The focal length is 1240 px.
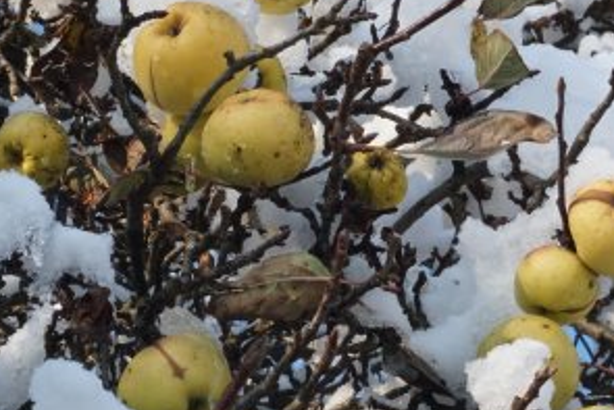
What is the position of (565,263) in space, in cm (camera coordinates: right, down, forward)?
(40, 9, 190)

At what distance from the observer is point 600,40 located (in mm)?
4329

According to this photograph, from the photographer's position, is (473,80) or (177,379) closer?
(177,379)

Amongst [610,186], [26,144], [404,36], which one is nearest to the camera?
[404,36]

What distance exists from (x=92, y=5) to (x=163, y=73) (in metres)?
0.48

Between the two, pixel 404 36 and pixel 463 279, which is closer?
pixel 404 36

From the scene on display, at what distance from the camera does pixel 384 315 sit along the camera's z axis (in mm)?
1848

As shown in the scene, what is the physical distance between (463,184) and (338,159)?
0.47 meters

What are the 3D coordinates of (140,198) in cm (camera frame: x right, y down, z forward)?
(-24, -1, 182)

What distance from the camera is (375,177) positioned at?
1994mm

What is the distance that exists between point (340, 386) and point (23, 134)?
2.73 feet

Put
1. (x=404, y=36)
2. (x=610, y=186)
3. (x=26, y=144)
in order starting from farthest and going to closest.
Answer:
(x=26, y=144) > (x=610, y=186) > (x=404, y=36)

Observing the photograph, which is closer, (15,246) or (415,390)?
(15,246)

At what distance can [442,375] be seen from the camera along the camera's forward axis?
190 centimetres

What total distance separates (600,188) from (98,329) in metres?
0.81

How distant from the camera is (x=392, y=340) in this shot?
5.98ft

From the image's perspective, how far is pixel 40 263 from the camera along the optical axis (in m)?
1.74

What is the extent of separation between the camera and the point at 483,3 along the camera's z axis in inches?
83.3

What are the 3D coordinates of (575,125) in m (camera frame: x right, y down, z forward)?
(0.47, -0.14, 2.17)

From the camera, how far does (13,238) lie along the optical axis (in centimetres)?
171

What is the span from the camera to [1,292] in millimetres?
1963

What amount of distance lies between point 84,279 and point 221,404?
918 mm

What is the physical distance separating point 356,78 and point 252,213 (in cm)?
48
